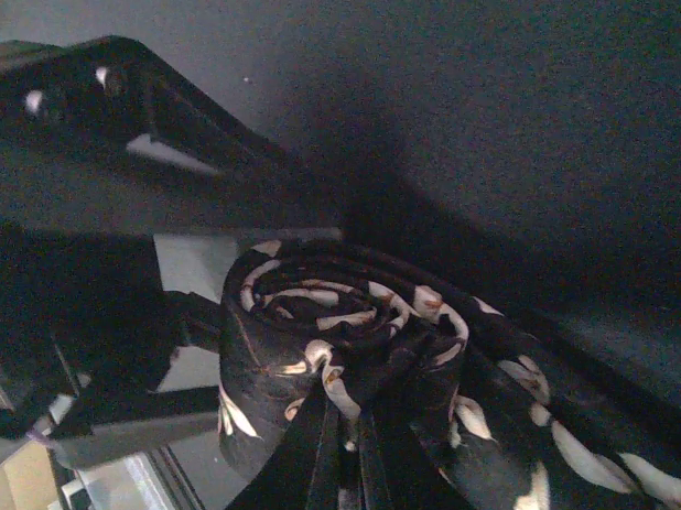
**Taking 0.06 m as the threshold, is point column 211, row 66 beyond it from the camera? True or false?**
true

**Tell me the distance from the viewpoint to point column 53, row 203.**
0.079 m

**Is it the case that point column 328, row 379 is closer to the camera than point column 55, row 294? True or false?**
true

**Are the camera and point column 211, row 216 separated by more than 0.039 m? True or false?**
true

**Tell me if point column 562, row 270 is beyond 0.12 m from the camera. True or false?**
false

**Point column 211, row 216 to point column 328, row 379, how far?**
0.040 m

**What's the distance from my viewpoint to point column 422, row 169?**
0.095 m

